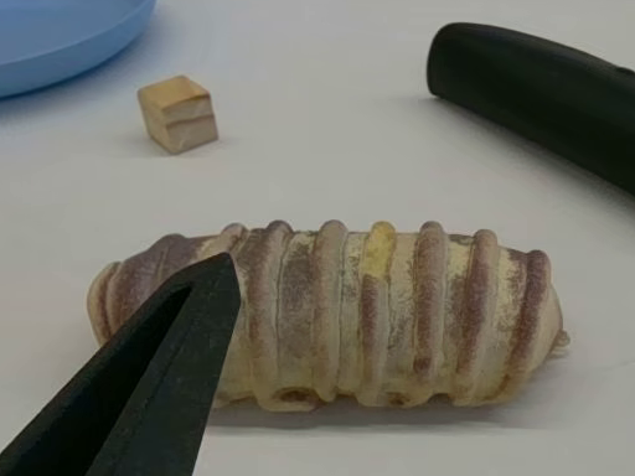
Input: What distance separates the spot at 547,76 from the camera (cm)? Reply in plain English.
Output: The distance between the lens and the spot at 547,76 is 37 cm.
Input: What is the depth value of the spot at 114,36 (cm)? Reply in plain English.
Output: The spot at 114,36 is at a depth of 48 cm.
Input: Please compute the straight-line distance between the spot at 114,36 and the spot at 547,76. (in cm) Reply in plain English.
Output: The distance from the spot at 114,36 to the spot at 547,76 is 24 cm.
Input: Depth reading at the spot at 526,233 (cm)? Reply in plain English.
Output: From the lens, the spot at 526,233 is about 33 cm away.
